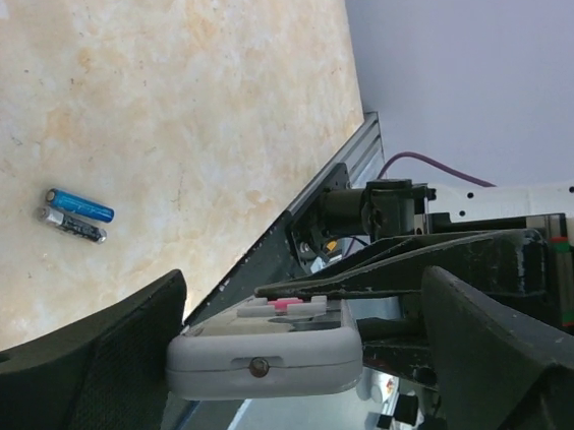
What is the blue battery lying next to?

It is lying next to another battery, a black and silver one, on the tabletop.

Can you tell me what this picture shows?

A wrist camera view shows two dark gripper fingers around a pale rounded object, with two batteries lying on a beige mottled tabletop and black robot parts at the right.

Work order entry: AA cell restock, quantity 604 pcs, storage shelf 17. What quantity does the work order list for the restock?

The work order lists 604 pcs.

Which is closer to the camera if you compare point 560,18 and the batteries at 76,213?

The batteries at 76,213

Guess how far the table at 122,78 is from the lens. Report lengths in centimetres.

~31.2 centimetres

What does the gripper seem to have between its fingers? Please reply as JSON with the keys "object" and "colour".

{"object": "rounded object with a small dark round spot on its end", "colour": "white or pale grey"}

